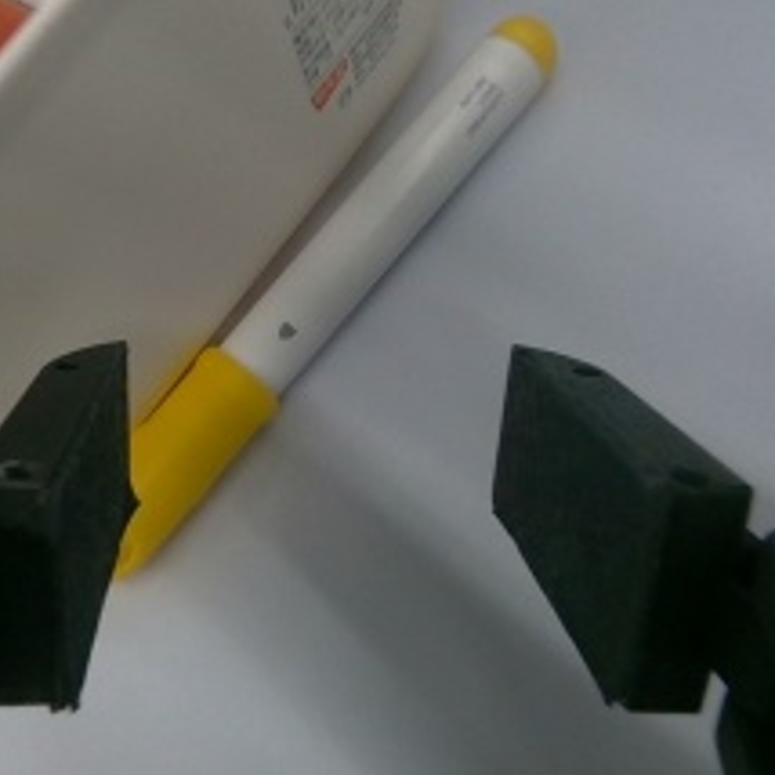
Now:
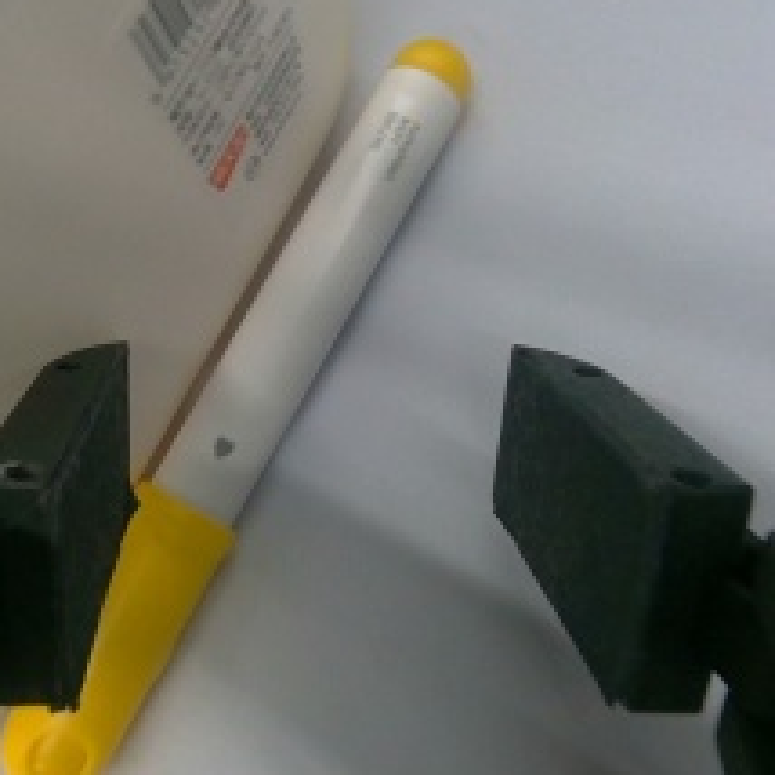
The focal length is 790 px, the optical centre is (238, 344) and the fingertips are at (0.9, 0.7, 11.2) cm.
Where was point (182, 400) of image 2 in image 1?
[258, 277]
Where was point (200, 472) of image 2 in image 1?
[263, 346]
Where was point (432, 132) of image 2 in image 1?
[513, 100]
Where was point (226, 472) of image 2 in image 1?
[283, 351]
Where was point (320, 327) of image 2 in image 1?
[384, 244]
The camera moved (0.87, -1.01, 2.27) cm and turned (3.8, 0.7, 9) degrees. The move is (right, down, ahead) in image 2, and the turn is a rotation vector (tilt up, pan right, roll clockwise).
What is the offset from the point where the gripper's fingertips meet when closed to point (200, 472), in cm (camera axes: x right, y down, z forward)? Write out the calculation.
Match in image 1: (263, 346)
Lens distortion: small
Corrected for the turn = (263, 346) rotated by (-3.8, -0.7, -9) degrees = (258, 395)
Disparity in y = 395 - 472 = -77 px
Pixels from centre = 395 - 344 = 51 px
Depth = (focal length * move down - pixels from centre * move ahead) / disparity = (790 * (-1.01) - 51 * 2.27) / (-77) = (-797.9 - 115.77) / (-77) = -913.67 / (-77) = 11.9 cm
Right of the camera = (x - centre x) * depth / focal length = (200 - 238) * 11.9 / 790 = -0.6 cm
Down from the camera = (y - centre y) * depth / focal length = (472 - 344) * 11.9 / 790 = 1.9 cm
From the fingertips = (right, down, depth) - fingertips = (-0.6, 1.9, 11.9) - (0.9, 0.7, 11.2) = (-1.5, 1.2, 0.7) cm
Would closing now pinch that exact spot? maybe
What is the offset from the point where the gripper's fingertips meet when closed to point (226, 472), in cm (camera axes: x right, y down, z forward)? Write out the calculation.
Match in image 1: (283, 351)
Lens distortion: small
Corrected for the turn = (283, 351) rotated by (-3.8, -0.7, -9) degrees = (278, 397)
Disparity in y = 397 - 472 = -75 px
Pixels from centre = 397 - 344 = 53 px
Depth = (focal length * move down - pixels from centre * move ahead) / disparity = (790 * (-1.01) - 53 * 2.27) / (-75) = (-797.9 - 120.31) / (-75) = -918.21 / (-75) = 12.2 cm
Right of the camera = (x - centre x) * depth / focal length = (226 - 238) * 12.2 / 790 = -0.2 cm
Down from the camera = (y - centre y) * depth / focal length = (472 - 344) * 12.2 / 790 = 2.0 cm
From the fingertips = (right, down, depth) - fingertips = (-0.2, 2.0, 12.2) - (0.9, 0.7, 11.2) = (-1.1, 1.3, 1.0) cm
Would closing now pinch that exact spot? maybe
